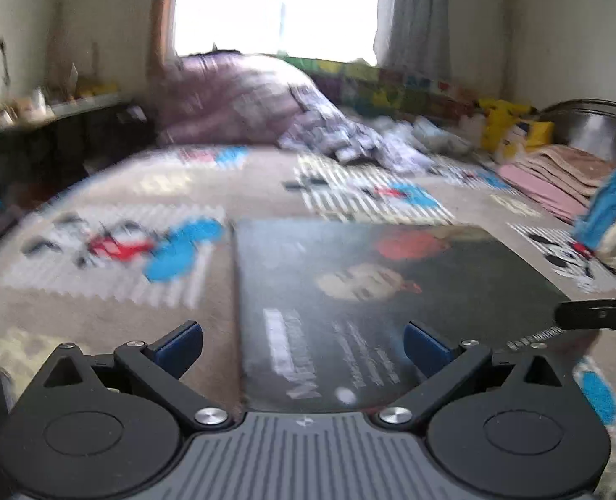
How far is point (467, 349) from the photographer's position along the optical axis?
0.090m

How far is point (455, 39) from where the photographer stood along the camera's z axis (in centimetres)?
145.1

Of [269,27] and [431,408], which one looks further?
[269,27]

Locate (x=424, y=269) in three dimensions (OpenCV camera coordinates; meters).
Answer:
(0.088, 0.015, 0.227)

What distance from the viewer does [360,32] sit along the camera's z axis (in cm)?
143.8

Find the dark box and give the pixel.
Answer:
(369, 304)

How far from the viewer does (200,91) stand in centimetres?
109.5

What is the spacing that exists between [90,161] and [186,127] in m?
0.761

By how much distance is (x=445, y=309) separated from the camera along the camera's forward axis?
0.189 meters

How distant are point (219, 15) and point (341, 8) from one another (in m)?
0.681

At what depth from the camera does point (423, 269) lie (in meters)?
0.227

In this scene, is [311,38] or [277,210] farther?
[311,38]

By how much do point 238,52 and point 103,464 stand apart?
155.1 centimetres

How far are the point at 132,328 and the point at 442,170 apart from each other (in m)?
1.111

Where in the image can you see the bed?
[117, 288]

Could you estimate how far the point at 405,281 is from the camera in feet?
0.690

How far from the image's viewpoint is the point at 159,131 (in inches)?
46.50

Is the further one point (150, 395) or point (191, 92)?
point (191, 92)

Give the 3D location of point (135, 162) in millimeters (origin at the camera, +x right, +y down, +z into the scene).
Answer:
(-550, -280, 870)
